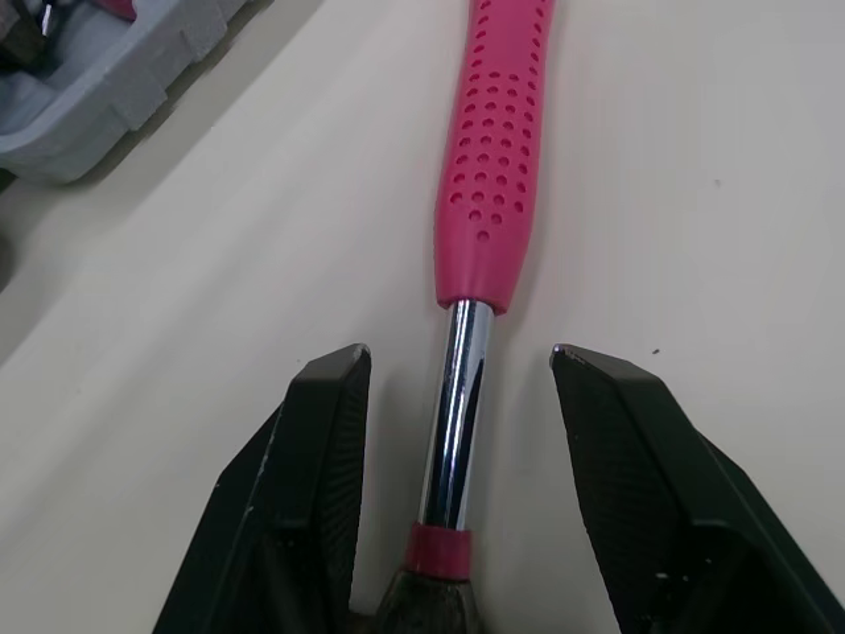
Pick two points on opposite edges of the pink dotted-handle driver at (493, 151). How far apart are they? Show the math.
True size ≈ 2.1 cm
Endpoints: (448, 145), (538, 158)
Apparent size = √((538 − 448)² + (158 − 145)²) = 91 px
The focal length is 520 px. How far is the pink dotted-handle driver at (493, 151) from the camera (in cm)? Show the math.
Distance = focal length × true size ÷ apparent size = 520 × 2.1 ÷ 91 = 12.0 cm
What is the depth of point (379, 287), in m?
0.113
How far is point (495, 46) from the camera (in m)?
0.128
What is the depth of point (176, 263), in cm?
12.0
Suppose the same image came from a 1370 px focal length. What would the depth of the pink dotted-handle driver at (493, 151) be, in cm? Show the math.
Distance = focal length × true size ÷ apparent size = 1370 × 2.1 ÷ 91 = 31.6 cm
